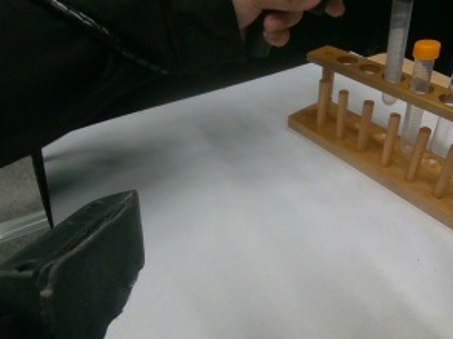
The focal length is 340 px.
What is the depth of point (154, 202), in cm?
33.3
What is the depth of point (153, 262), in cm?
28.1
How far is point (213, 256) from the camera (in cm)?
28.3
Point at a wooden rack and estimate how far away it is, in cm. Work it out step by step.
Pixel: (365, 142)
Edges: (395, 191), (433, 85)
Size in the image = √((433 - 395)² + (191 - 85)²) = 113 px
Physical size ≈ 10.5 cm
Distance = focal length · physical size / size in the image = 340 · 10.5 / 113 = 31.6 cm
